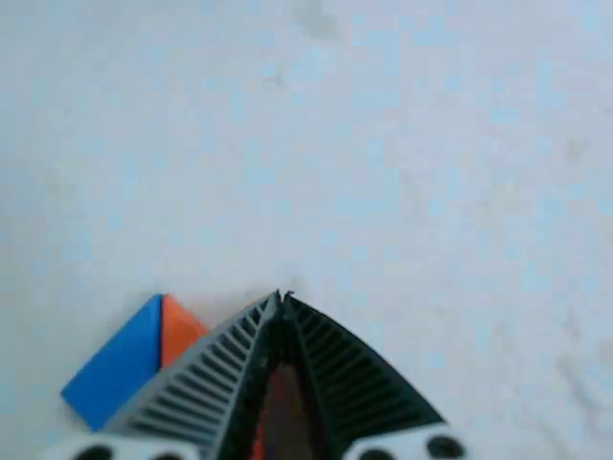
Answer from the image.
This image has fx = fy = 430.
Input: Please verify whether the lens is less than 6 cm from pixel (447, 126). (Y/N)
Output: N
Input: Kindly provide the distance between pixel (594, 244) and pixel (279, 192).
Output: Roughly 9 cm
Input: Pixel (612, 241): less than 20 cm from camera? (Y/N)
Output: Y
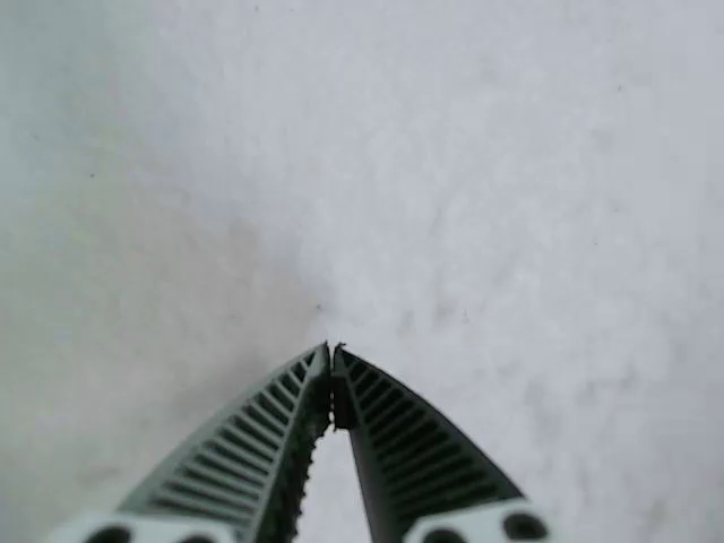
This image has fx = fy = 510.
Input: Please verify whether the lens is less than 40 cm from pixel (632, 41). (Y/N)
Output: Y
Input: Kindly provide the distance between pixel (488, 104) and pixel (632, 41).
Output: Roughly 4 cm
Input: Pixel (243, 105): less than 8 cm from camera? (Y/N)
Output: N
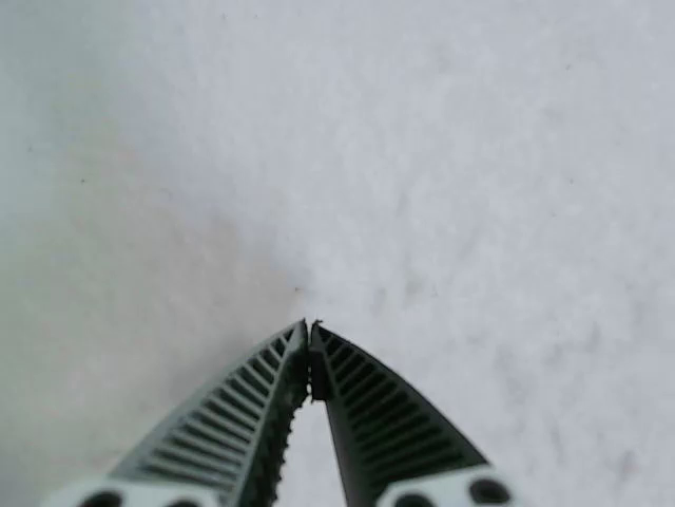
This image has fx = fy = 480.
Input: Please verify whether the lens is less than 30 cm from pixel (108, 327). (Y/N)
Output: Y
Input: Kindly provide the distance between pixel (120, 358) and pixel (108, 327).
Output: Roughly 1 cm
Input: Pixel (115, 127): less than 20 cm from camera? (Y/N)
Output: Y
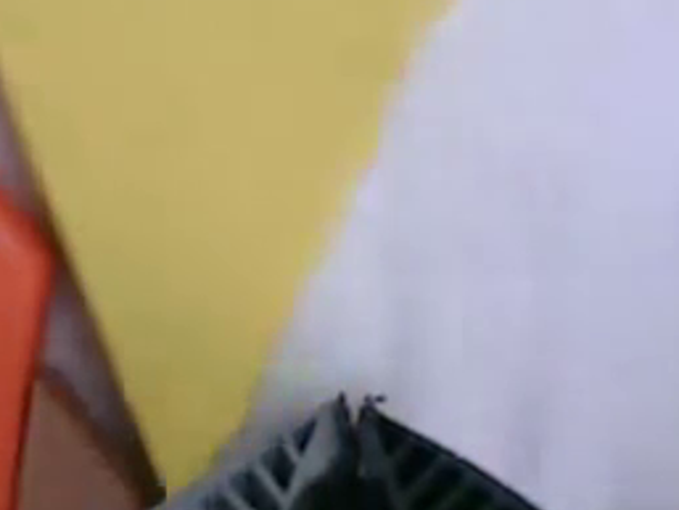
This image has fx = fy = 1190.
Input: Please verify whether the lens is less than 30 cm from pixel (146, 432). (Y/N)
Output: Y
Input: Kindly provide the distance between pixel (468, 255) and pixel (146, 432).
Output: Roughly 3 cm
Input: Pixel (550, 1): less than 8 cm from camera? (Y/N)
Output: N
